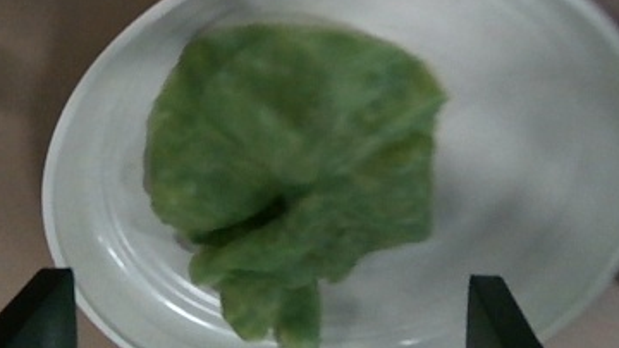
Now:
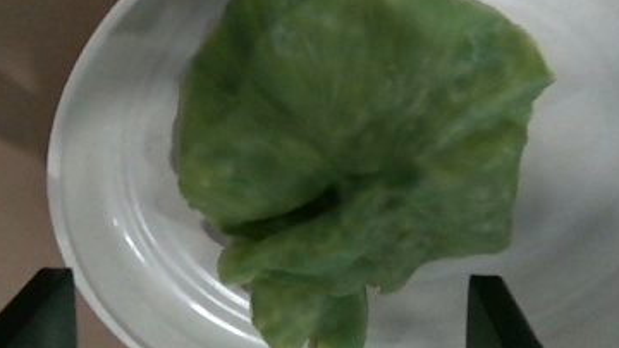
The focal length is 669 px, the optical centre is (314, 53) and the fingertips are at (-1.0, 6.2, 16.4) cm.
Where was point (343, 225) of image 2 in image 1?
[288, 227]
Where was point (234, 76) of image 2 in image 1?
[190, 113]
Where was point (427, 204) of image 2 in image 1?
[356, 205]
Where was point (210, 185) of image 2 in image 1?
[178, 203]
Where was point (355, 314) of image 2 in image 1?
[309, 303]
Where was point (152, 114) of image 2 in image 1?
[125, 149]
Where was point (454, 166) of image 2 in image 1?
[375, 172]
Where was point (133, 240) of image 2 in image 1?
[116, 254]
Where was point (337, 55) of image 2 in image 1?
[271, 91]
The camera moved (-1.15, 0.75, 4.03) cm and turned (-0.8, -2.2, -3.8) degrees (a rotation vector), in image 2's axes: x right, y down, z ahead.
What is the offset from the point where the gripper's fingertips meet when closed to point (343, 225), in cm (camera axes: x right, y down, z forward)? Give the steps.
Same point in image 1: (288, 227)
Lens distortion: small
With the camera's turn undone = (288, 227) rotated by (0.8, 2.2, 3.8) degrees = (303, 216)
Parallax in x = 303 − 343 = -40 px
Pixels from centre = 303 − 314 = -11 px
Depth = (focal length × move right − pixels from centre × move ahead) / parallax = (669 × (-1.15) − (-11) × 4.03) / (-40) = (-769.35 − (-44.33)) / (-40) = -725.02 / (-40) = 18.1 cm
Right of the camera = (x − centre x) × depth / focal length = (343 − 314) × 18.1 / 669 = 0.8 cm
Down from the camera = (y − centre y) × depth / focal length = (225 − 53) × 18.1 / 669 = 4.7 cm
From the fingertips = (right, down, depth) − fingertips = (0.8, 4.7, 18.1) − (-1.0, 6.2, 16.4) = (1.8, -1.5, 1.7) cm
Between the fingers? no
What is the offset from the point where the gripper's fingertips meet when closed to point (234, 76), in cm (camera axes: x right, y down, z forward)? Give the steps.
Same point in image 1: (190, 113)
Lens distortion: small
With the camera's turn undone = (190, 113) rotated by (0.8, 2.2, 3.8) degrees = (213, 96)
Parallax in x = 213 − 234 = -21 px
Pixels from centre = 213 − 314 = -101 px
Depth = (focal length × move right − pixels from centre × move ahead) / parallax = (669 × (-1.15) − (-101) × 4.03) / (-21) = (-769.35 − (-407.03)) / (-21) = -362.32 / (-21) = 17.3 cm
Right of the camera = (x − centre x) × depth / focal length = (234 − 314) × 17.3 / 669 = -2.1 cm
Down from the camera = (y − centre y) × depth / focal length = (76 − 53) × 17.3 / 669 = 0.6 cm
From the fingertips = (right, down, depth) − fingertips = (-2.1, 0.6, 17.3) − (-1.0, 6.2, 16.4) = (-1.1, -5.6, 0.9) cm
Between the fingers? no
